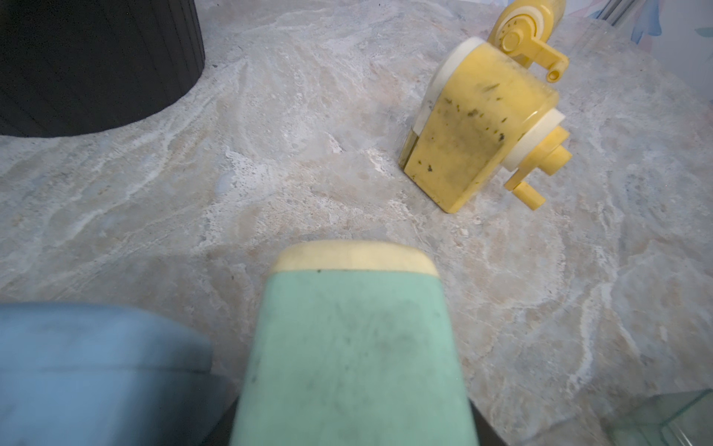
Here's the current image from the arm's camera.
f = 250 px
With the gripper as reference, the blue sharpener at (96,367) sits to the left.
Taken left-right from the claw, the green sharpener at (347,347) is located 1 millimetre left.
